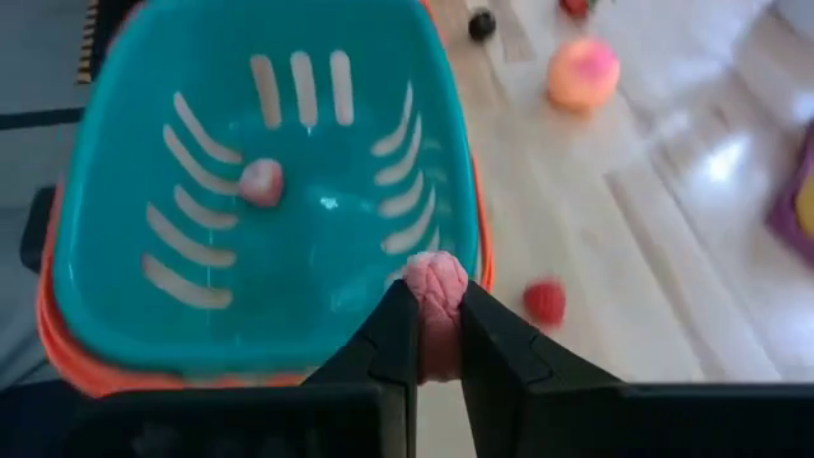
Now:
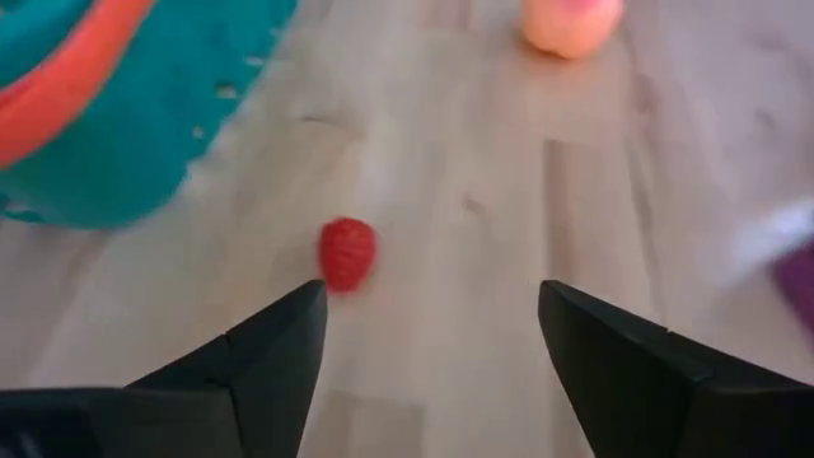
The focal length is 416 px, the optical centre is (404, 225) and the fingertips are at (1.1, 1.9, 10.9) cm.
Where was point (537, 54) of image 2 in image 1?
[567, 110]
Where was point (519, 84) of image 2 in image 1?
[566, 137]
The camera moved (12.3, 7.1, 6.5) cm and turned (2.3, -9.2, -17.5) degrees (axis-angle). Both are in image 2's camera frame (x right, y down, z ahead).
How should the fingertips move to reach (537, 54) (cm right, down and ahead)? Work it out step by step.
Same point in image 1: (567, 110)
Lens distortion: small
Corrected for the turn = (567, 110) rotated by (-2.3, 9.2, 17.5) degrees = (675, 187)
Shift in x = 675 - 537 = 138 px
Pixels from centre = 675 - 404 = 271 px
Depth = (focal length * move right - pixels from centre * move ahead) / shift = (416 * 12.3 - 271 * 6.5) / 138 = (5116.8 - 1761.5) / 138 = 3355.3 / 138 = 24.3 cm
Right of the camera = (x - centre x) * depth / focal length = (537 - 404) * 24.3 / 416 = 7.8 cm
Down from the camera = (y - centre y) * depth / focal length = (54 - 225) * 24.3 / 416 = -10.0 cm
From the fingertips = (right, down, depth) - fingertips = (7.8, -10.0, 24.3) - (1.1, 1.9, 10.9) = (6.7, -11.9, 13.4) cm
Is that point where the fingertips would close? no
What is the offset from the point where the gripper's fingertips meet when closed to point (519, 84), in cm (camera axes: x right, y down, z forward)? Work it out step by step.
Same point in image 1: (566, 137)
Lens distortion: small
Corrected for the turn = (566, 137) rotated by (-2.3, 9.2, 17.5) degrees = (665, 215)
Shift in x = 665 - 519 = 146 px
Pixels from centre = 665 - 404 = 261 px
Depth = (focal length * move right - pixels from centre * move ahead) / shift = (416 * 12.3 - 261 * 6.5) / 146 = (5116.8 - 1696.5) / 146 = 3420.3 / 146 = 23.4 cm
Right of the camera = (x - centre x) * depth / focal length = (519 - 404) * 23.4 / 416 = 6.5 cm
Down from the camera = (y - centre y) * depth / focal length = (84 - 225) * 23.4 / 416 = -7.9 cm
From the fingertips = (right, down, depth) - fingertips = (6.5, -7.9, 23.4) - (1.1, 1.9, 10.9) = (5.4, -9.8, 12.5) cm
Is that point where the fingertips would close? no
